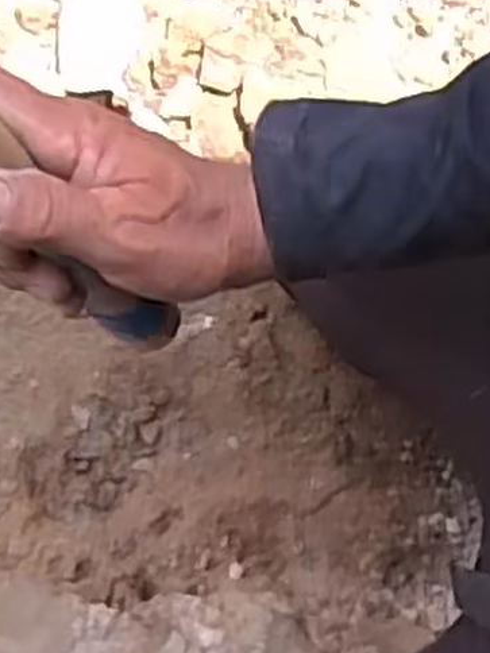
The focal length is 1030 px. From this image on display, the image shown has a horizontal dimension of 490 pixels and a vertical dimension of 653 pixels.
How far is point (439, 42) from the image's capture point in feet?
2.930

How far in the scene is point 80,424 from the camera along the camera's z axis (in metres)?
0.823

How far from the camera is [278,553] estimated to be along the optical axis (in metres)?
0.794

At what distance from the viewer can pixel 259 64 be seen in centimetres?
84.0

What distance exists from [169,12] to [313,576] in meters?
0.475

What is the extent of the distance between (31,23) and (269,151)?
55.1cm

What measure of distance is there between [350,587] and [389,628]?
42 mm

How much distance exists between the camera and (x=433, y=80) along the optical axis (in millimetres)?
878

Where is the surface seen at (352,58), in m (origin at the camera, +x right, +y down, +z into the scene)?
(0.092, -0.231, 0.866)

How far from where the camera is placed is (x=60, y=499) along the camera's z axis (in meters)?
0.830

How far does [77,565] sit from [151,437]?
110mm

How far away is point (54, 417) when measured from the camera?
0.828 metres

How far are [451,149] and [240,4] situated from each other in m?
0.529

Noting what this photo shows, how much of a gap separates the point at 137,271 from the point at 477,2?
2.170 ft

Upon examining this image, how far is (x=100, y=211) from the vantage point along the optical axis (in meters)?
0.364

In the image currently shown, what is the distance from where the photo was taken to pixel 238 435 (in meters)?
0.825

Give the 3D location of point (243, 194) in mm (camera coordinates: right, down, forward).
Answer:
(-1, -51, 394)

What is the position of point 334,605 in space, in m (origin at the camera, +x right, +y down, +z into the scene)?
(0.065, 0.193, 0.768)
